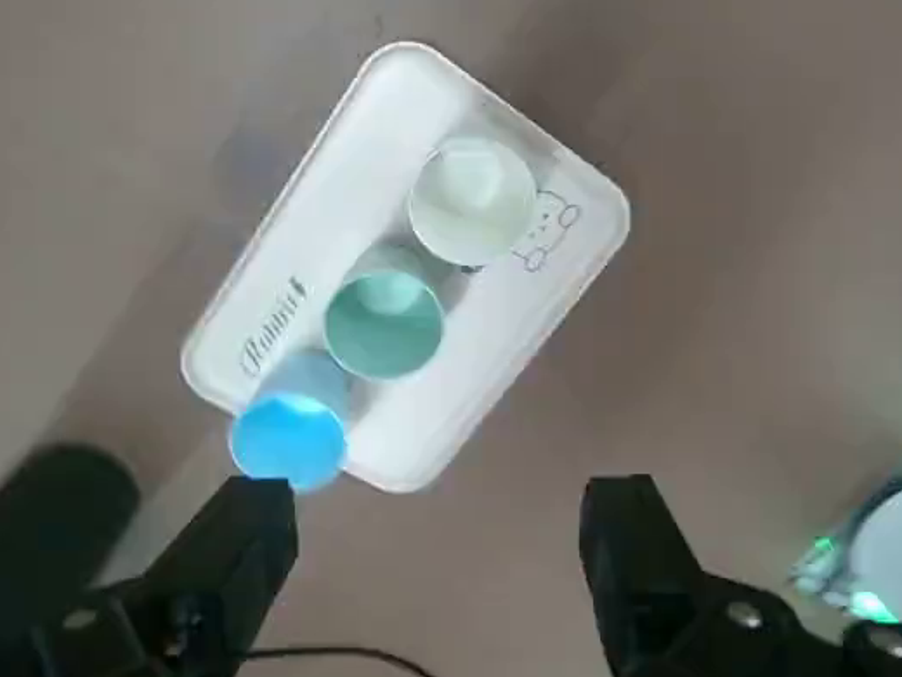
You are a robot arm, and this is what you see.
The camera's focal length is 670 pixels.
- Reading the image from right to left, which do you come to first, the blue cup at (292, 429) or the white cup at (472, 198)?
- The white cup.
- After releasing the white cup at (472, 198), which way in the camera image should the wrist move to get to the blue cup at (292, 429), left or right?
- Left.
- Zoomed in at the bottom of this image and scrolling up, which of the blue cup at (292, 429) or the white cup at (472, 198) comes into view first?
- The blue cup.
